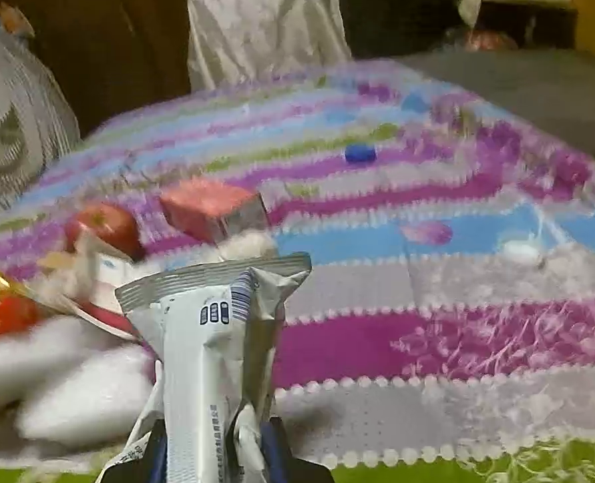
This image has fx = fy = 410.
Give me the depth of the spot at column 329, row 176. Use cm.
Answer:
Around 47 centimetres
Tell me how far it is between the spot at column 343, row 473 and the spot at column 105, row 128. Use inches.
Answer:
Around 49 inches
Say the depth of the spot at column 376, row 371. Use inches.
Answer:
Around 8 inches
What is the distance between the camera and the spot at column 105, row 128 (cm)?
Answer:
Around 115 centimetres
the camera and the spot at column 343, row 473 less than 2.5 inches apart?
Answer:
No
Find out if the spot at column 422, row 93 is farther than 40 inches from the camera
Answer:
No
